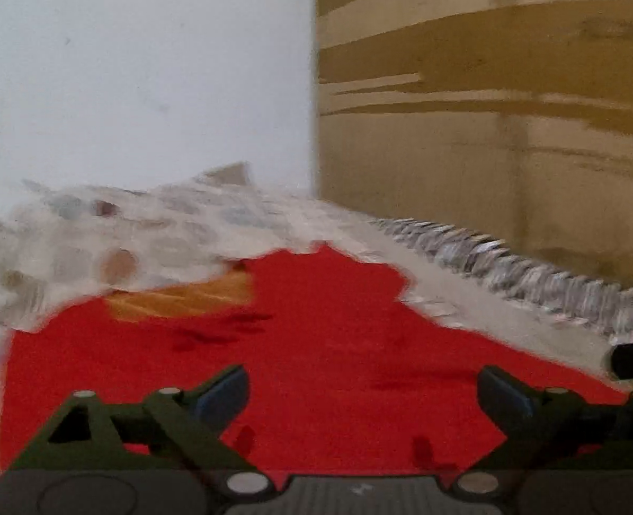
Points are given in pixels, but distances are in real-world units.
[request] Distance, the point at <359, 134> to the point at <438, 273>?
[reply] 0.883 m.
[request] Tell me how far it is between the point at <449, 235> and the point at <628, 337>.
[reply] 0.387 m.
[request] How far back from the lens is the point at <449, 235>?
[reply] 0.694 m.
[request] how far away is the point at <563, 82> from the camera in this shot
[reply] 0.638 m.
